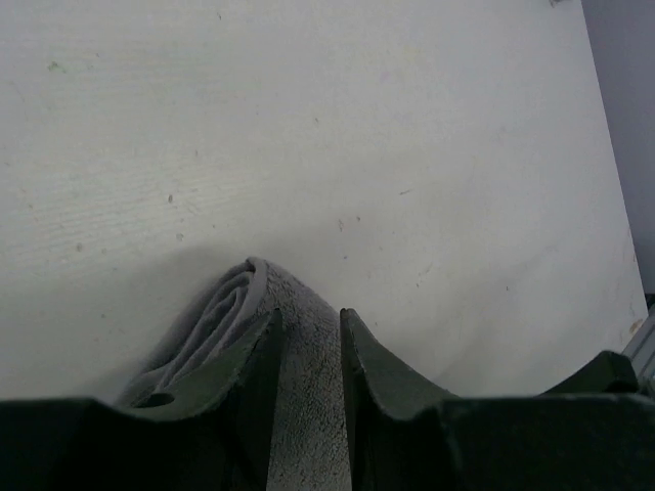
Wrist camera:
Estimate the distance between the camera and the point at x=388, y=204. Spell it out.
twenty-seven centimetres

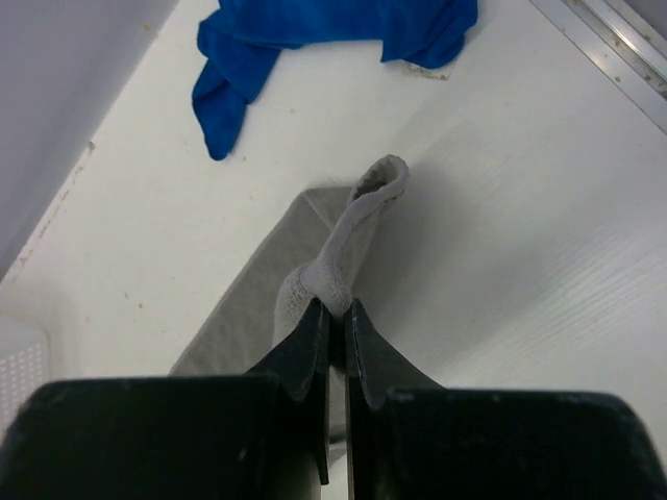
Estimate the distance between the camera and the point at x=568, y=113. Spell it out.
thirty-three centimetres

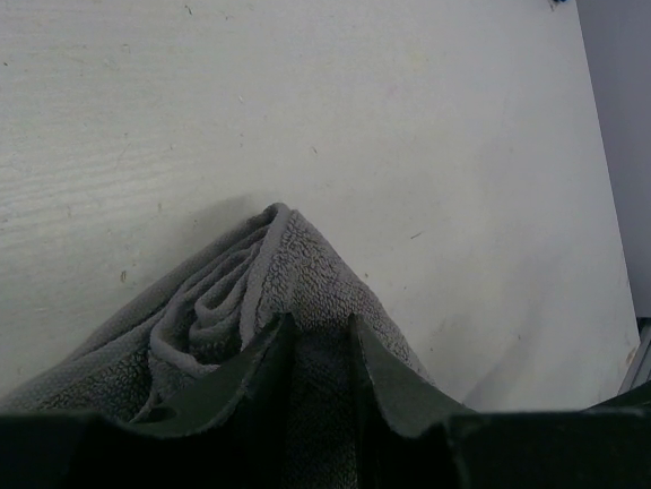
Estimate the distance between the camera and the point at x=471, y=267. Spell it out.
twenty-nine centimetres

